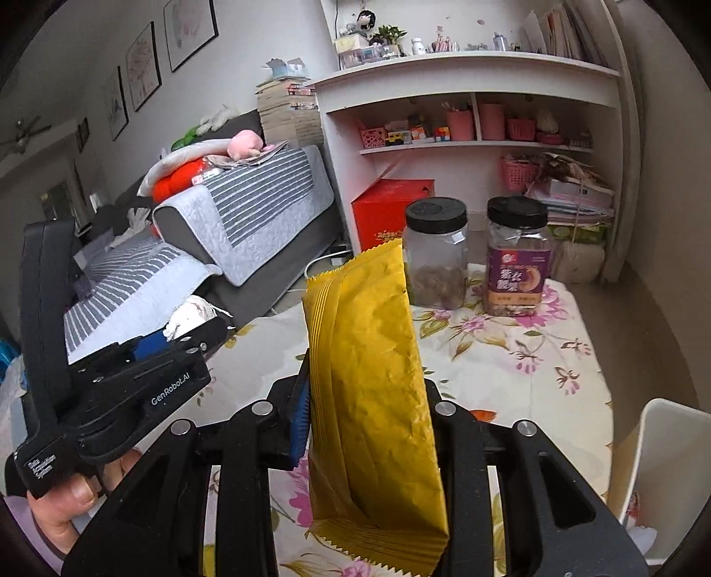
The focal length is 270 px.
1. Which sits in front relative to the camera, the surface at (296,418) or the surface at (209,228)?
The surface at (296,418).
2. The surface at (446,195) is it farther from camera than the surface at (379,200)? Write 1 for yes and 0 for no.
1
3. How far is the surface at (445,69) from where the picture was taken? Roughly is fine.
545 mm.
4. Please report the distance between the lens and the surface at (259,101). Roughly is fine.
912 mm.
